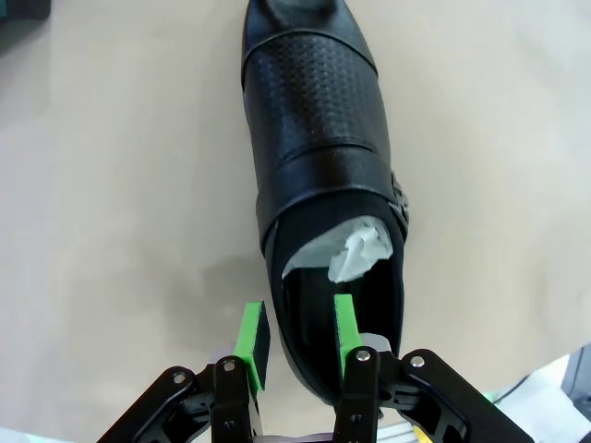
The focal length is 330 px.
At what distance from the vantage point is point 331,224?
5.53 inches

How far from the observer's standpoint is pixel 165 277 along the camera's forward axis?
0.758 ft

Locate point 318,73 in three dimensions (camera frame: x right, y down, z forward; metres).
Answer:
(0.011, -0.080, 0.161)

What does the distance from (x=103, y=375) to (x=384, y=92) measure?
1.073 ft

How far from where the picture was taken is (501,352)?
0.905 feet

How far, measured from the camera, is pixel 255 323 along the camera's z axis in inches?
4.92

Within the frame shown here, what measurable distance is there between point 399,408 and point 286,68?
0.537ft

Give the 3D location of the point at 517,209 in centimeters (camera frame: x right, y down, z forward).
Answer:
(19.0, -1.5, 24.6)

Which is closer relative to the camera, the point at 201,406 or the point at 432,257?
the point at 201,406

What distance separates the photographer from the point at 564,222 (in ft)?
0.834

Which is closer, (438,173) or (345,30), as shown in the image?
(345,30)

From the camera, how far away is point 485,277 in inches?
10.05

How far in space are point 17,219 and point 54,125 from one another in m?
0.086

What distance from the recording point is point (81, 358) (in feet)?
0.785

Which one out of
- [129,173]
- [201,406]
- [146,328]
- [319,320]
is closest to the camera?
[201,406]

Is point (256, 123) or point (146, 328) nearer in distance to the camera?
point (256, 123)

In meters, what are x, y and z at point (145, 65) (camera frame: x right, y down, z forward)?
(-0.106, -0.113, 0.199)

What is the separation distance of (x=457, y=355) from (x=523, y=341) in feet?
0.283

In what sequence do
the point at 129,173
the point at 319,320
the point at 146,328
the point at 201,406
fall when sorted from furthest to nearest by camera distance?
the point at 146,328
the point at 129,173
the point at 319,320
the point at 201,406

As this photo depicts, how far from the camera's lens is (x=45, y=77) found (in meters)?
0.190

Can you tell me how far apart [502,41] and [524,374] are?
341 mm

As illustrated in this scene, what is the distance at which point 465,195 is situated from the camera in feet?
0.782

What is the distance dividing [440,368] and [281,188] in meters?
0.100
